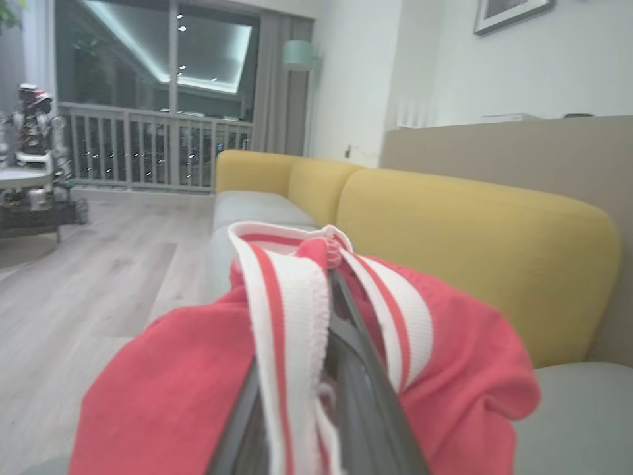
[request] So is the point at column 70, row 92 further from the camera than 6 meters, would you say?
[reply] Nope.
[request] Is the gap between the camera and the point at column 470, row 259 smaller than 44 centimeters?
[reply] Nope.
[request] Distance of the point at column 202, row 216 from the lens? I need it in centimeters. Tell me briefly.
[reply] The distance between the lens and the point at column 202, row 216 is 331 centimeters.
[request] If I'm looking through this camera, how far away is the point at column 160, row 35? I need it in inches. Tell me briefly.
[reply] The point at column 160, row 35 lies at roughly 137 inches from the camera.
